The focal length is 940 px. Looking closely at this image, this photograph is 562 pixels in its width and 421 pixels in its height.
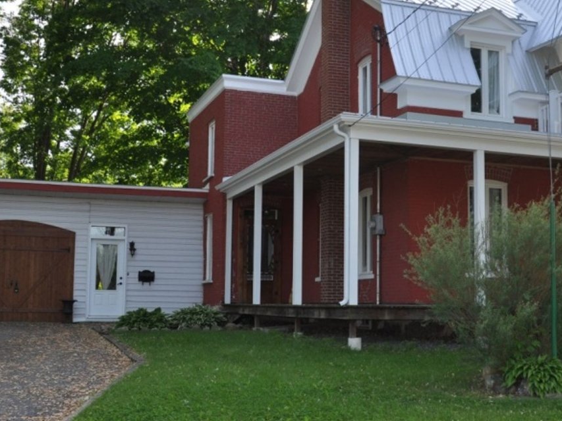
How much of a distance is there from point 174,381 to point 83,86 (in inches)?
864

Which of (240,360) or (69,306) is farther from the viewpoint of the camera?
(69,306)

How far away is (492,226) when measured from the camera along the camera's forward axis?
999cm

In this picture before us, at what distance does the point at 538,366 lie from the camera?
9288 millimetres

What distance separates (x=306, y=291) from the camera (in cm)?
2023

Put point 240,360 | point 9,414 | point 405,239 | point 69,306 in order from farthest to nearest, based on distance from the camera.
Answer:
point 69,306 > point 405,239 > point 240,360 > point 9,414

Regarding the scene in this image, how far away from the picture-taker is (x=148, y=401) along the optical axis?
886 cm

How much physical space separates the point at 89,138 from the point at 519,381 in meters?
27.0

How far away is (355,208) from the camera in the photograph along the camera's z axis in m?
13.5

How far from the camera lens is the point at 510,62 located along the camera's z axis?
55.7 ft

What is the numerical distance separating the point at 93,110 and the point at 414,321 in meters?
21.2

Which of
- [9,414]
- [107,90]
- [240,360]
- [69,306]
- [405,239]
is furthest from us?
[107,90]

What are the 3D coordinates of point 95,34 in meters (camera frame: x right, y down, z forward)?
(-5.70, -5.45, 29.63)

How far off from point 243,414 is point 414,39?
9.89 metres

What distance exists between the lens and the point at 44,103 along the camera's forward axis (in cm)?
3139

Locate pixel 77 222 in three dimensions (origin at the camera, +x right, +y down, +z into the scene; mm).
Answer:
(-4636, 279, 21937)

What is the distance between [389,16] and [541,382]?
368 inches

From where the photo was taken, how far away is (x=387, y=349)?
13.5 metres

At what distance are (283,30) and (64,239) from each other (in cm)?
1066

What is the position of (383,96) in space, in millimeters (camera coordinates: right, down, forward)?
(1893, -2107, 17215)

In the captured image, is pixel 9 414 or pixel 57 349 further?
pixel 57 349

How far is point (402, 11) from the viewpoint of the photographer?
17.0 meters

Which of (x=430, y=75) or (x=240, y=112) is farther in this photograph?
(x=240, y=112)
